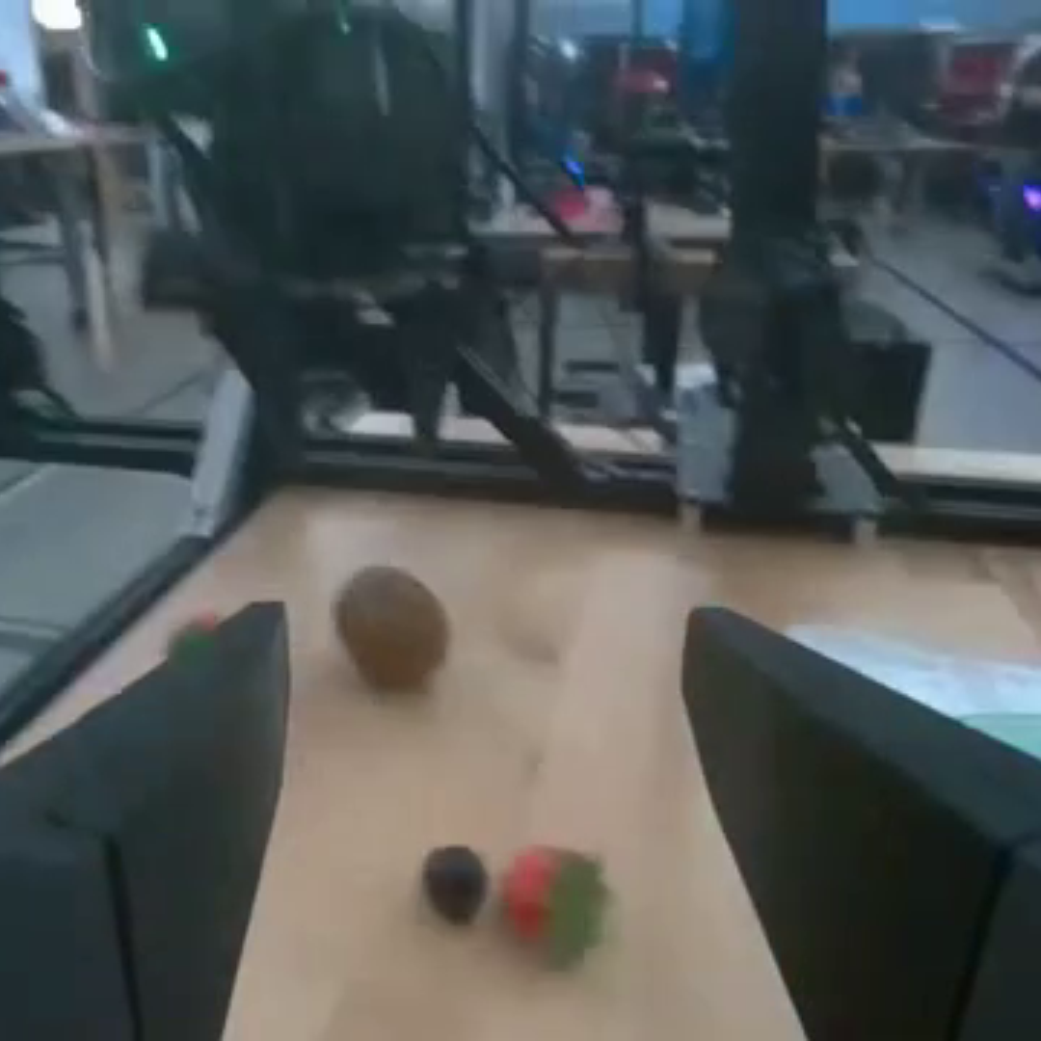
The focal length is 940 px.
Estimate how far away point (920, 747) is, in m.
0.072
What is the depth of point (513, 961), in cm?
30.4
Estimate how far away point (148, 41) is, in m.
0.389
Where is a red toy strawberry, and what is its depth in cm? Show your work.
Pixel: (556, 894)
Endpoints: (500, 894), (602, 916)
Span in the image = sqrt((602 - 500)^2 + (916 - 894)^2) = 104 px
True span: about 3.4 cm
Depth = focal length * true span / span in the image = 940 * 3.4 / 104 = 30.7 cm
